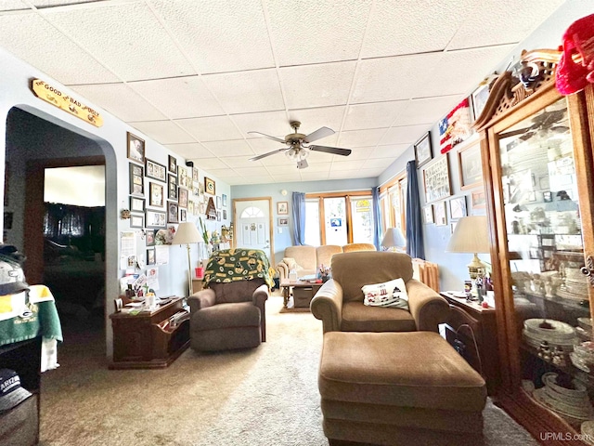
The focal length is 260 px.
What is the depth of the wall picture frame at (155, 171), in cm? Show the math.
Endpoints: (144, 166), (166, 173)
Actual size ~ 28.8 cm
Size in pixels = sqrt((166 - 144)**2 + (173 - 166)**2) = 23 px
Depth = focal length * actual size / size in pixels = 260 * 28.8 / 23 = 325.6 cm
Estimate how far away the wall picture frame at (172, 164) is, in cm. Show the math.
Endpoints: (172, 156), (172, 173)
Actual size ~ 24.5 cm
Size in pixels = 173 - 156 = 17 px
Depth = focal length * actual size / size in pixels = 260 * 24.5 / 17 = 374.7 cm
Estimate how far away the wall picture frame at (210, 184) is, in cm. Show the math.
Endpoints: (209, 177), (209, 194)
Actual size ~ 33.2 cm
Size in pixels = 194 - 177 = 17 px
Depth = focal length * actual size / size in pixels = 260 * 33.2 / 17 = 507.8 cm
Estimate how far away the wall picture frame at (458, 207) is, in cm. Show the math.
Endpoints: (455, 196), (455, 221)
Actual size ~ 26.9 cm
Size in pixels = 221 - 196 = 25 px
Depth = focal length * actual size / size in pixels = 260 * 26.9 / 25 = 279.8 cm
